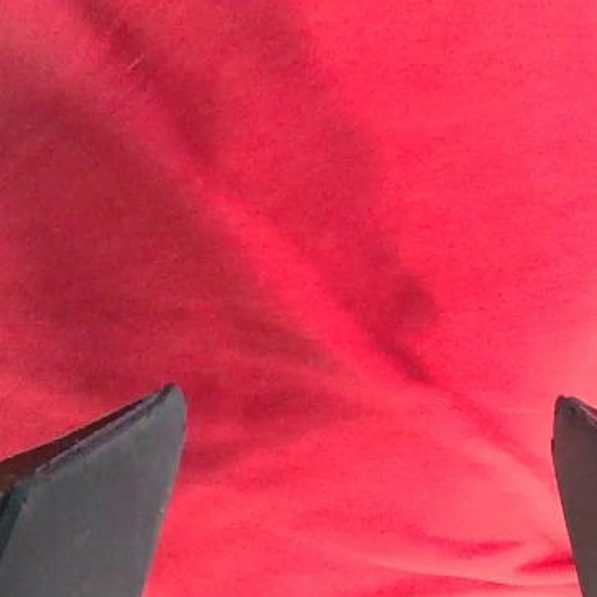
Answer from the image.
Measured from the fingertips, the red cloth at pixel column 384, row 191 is 6 centimeters away.
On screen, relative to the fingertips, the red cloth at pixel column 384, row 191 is higher.
